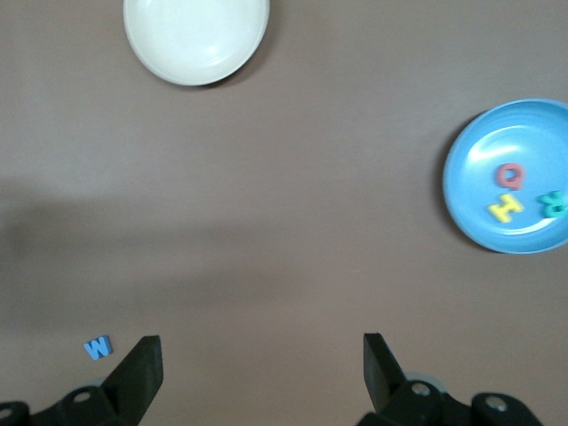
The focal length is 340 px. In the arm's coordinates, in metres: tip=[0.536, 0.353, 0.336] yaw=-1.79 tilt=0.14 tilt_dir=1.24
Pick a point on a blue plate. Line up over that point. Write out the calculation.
Blue plate: at (506, 170)
Spot straight below the gripper: (307, 231)
Offset right in the image ≈ 0.265 m
Offset up in the image ≈ 0.085 m
Image right, in the arm's axes = (cos(yaw), sin(yaw)) = (cos(-1.79), sin(-1.79)) = (-0.217, -0.976)
Image up, in the arm's axes = (-sin(yaw), cos(yaw)) = (0.976, -0.217)
Move = offset right * image right + offset up * image up = 0.265 * (-0.217, -0.976) + 0.085 * (0.976, -0.217) = (0.025, -0.277) m
New position = tip + move = (0.536, 0.353) + (0.025, -0.277) = (0.561, 0.076) m
Length of the move = sqrt(0.025^2 + (-0.277)^2) = 0.278 m
Lined up already (within 0.02 m)? 0.278 >= 0.02, so no
